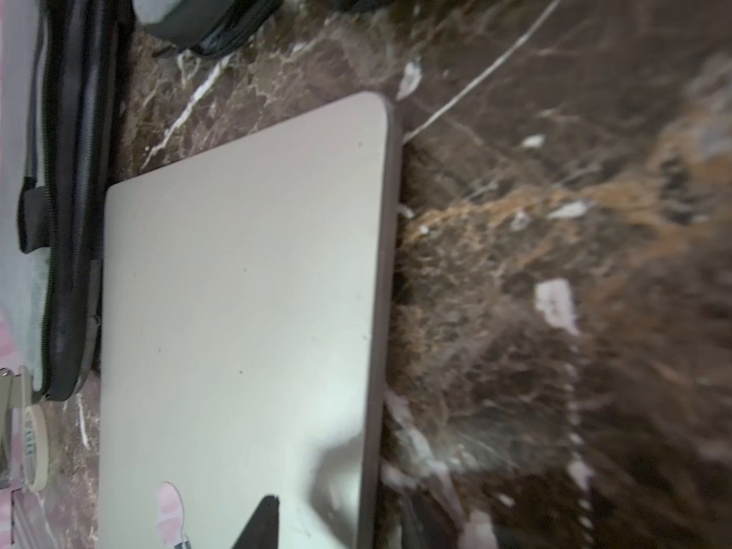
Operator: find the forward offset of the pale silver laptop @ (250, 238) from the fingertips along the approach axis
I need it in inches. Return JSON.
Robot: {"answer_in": 2.3}
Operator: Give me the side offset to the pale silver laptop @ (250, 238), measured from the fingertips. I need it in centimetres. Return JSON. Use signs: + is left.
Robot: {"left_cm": 3.2}
